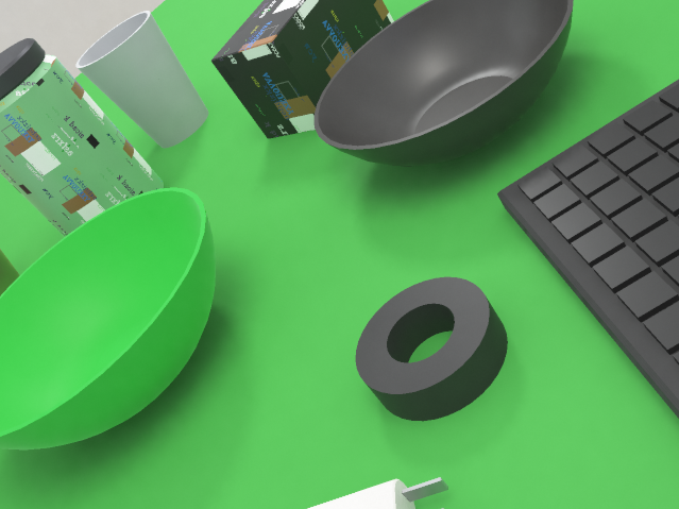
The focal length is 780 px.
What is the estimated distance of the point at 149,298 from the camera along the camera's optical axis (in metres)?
0.51

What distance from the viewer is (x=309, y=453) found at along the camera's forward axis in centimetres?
33.9

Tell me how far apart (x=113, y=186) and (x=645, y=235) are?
1.355ft

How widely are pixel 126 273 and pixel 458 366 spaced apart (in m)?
0.28

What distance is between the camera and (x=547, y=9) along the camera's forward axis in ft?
1.48

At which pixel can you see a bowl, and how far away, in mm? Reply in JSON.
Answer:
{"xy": [87, 328], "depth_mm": 507}

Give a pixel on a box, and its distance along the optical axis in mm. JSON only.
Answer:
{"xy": [296, 52], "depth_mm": 544}

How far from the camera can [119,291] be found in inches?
20.19

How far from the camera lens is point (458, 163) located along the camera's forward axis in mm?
441

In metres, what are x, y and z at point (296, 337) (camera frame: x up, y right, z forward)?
(-0.043, -0.022, 0.404)

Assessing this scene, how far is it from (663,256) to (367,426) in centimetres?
13.9

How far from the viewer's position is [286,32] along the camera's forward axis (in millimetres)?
537

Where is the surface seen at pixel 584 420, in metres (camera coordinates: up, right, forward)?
(-0.060, 0.088, 0.277)

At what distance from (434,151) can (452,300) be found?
104 mm

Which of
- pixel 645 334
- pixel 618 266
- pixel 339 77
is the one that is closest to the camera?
pixel 645 334

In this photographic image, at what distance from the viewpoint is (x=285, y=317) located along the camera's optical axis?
42.3cm

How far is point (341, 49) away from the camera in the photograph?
58.0 centimetres

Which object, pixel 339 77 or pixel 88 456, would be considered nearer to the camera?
pixel 88 456

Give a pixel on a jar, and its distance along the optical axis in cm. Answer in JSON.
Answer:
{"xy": [48, 136], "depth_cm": 55.8}

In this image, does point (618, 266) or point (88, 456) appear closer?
point (618, 266)
